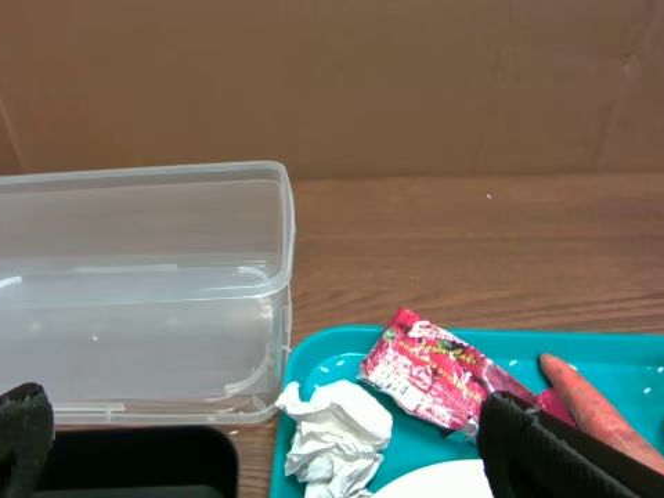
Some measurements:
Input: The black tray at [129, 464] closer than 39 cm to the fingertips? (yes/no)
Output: yes
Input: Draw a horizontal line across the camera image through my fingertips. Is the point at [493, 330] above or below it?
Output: above
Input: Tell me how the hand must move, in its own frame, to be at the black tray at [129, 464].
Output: left by 7.5 cm; down by 14.1 cm; forward by 9.8 cm
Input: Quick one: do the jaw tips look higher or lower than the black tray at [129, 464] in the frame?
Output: higher
